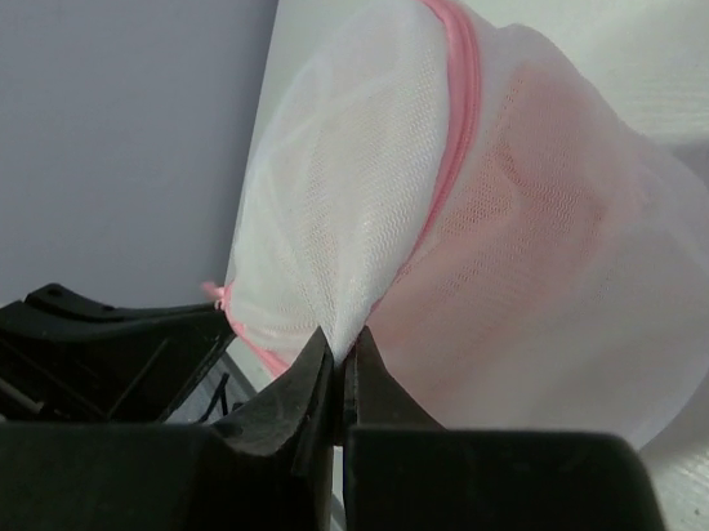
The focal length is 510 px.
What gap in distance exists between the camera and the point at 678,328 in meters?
0.190

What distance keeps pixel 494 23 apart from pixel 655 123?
0.142 meters

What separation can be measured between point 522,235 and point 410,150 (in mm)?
50

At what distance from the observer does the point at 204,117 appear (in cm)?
72.0

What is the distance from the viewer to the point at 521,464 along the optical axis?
32 millimetres

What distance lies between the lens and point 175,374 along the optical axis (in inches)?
10.12

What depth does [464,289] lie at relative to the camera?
14.9 centimetres

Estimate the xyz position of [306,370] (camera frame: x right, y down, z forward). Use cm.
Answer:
(-1.0, 2.2, 10.4)

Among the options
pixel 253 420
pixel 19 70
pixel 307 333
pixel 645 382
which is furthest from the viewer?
pixel 19 70

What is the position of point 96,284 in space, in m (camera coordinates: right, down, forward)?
(-0.354, 0.026, 0.697)

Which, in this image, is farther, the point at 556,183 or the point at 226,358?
the point at 226,358

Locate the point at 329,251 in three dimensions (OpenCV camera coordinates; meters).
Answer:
(-0.007, -0.003, 0.133)

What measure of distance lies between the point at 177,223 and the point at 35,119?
0.211 metres

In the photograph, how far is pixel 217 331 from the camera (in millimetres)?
255

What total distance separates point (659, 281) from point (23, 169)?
0.696 meters

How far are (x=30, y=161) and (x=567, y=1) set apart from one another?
0.628 meters

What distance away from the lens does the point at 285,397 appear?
0.294 ft

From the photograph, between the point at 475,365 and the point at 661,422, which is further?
the point at 661,422

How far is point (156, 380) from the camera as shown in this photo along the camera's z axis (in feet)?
0.842

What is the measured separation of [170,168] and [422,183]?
663mm

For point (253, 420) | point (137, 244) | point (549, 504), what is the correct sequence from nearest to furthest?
point (549, 504) → point (253, 420) → point (137, 244)

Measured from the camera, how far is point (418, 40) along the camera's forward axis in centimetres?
13.3

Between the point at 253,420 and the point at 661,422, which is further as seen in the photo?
the point at 661,422
